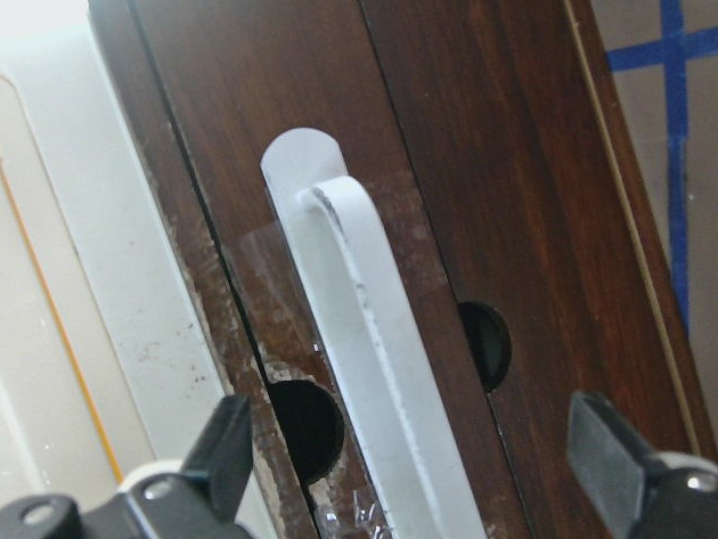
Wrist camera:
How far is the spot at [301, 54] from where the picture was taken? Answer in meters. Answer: 0.195 m
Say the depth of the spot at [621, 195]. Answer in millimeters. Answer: 242 mm
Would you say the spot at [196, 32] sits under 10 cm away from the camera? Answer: no
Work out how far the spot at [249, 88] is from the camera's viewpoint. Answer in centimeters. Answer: 18.7 cm
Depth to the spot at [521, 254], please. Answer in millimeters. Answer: 224 mm
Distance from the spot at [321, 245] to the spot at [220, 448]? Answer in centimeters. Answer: 8.7 cm
